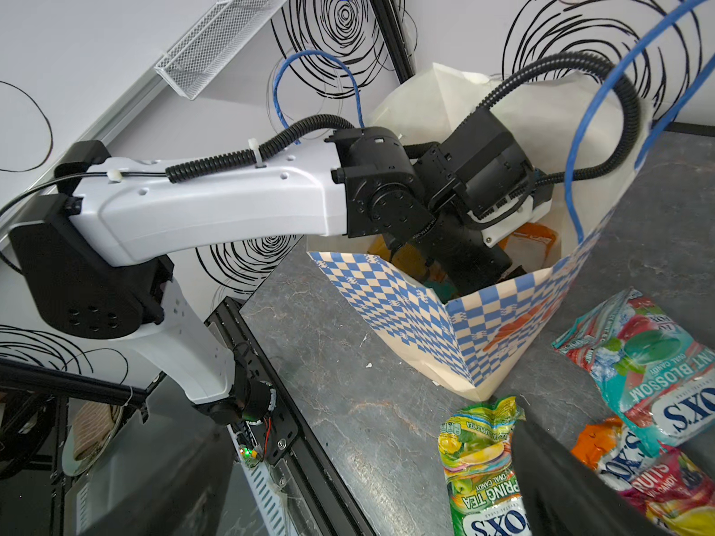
**Question:** what move, relative to the hand itself, reaches the green packet at (479, 463)
Measure in inches.
**Answer:** 4.9 inches to the right, 9.6 inches down, 5.5 inches forward

**Question:** gripper to the paper bag at (457, 320): go left or go right?
**Answer:** right

**Question:** Estimate the left/right move needed to align the gripper with the teal packet at (662, 371). Measure in inches.
**Answer:** 11.9 inches to the right

**Question:** Report the distance the teal packet at (662, 371) lies ahead of the fingertips along the gripper's heading. Measure in inches.
**Answer:** about 6.4 inches

**Question:** What forward advance puts the fingertips level with the paper bag at (457, 320)? Measure in inches.
**Answer:** about 4.4 inches

